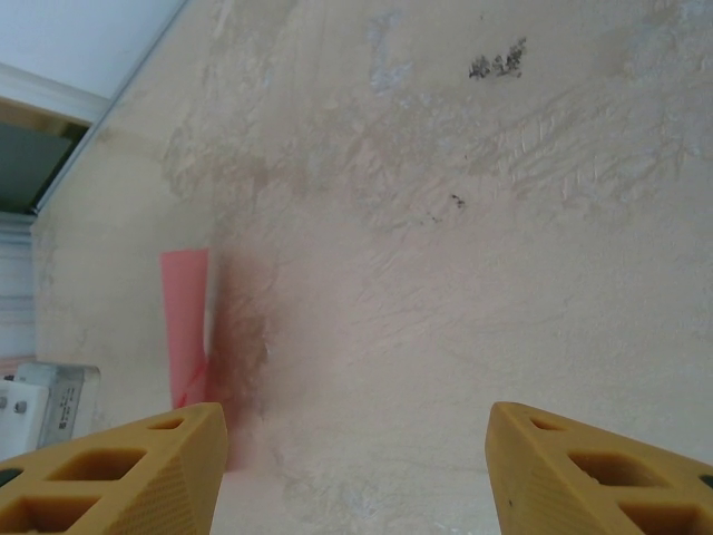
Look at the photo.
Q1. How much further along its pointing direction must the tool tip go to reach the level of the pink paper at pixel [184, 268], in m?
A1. About 0.242 meters.

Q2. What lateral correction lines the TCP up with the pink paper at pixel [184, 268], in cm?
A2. Around 14.0 centimeters left.

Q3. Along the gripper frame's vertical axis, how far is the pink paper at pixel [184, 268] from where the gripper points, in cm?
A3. You'd move 8.8 centimeters down.

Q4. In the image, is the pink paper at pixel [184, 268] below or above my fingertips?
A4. In the image, the pink paper at pixel [184, 268] is above the fingertips.

